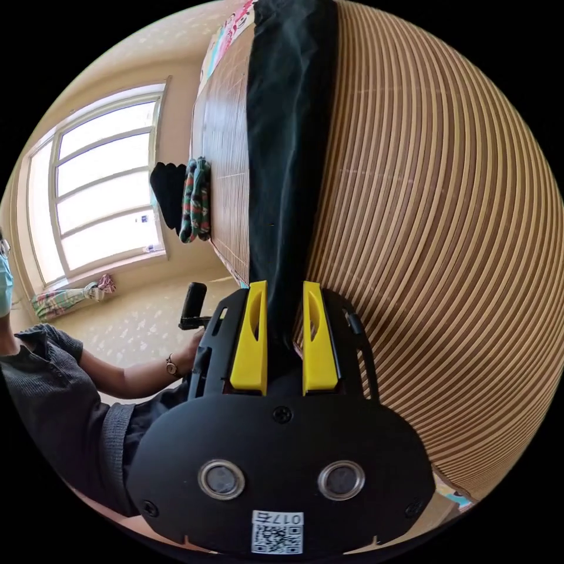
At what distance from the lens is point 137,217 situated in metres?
1.259

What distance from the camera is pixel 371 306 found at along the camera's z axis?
123mm

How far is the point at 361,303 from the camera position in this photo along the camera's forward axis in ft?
0.428

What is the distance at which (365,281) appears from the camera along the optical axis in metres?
0.123

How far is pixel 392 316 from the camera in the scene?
4.23 inches
